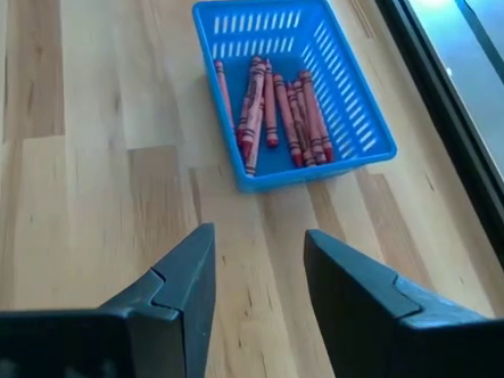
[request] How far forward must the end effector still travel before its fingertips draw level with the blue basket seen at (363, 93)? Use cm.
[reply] 18 cm more.
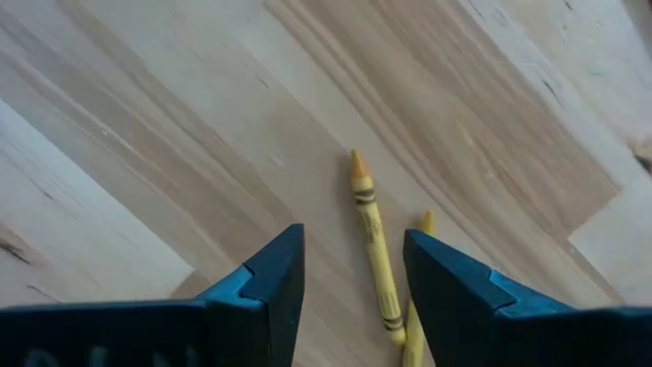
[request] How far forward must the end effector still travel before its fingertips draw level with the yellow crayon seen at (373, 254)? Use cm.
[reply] 3 cm more.
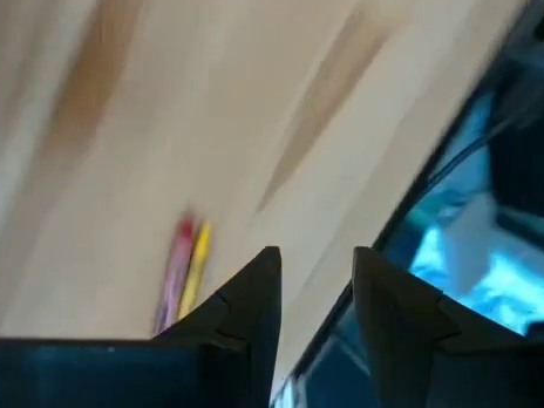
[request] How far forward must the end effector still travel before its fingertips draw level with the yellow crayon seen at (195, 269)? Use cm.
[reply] 7 cm more.
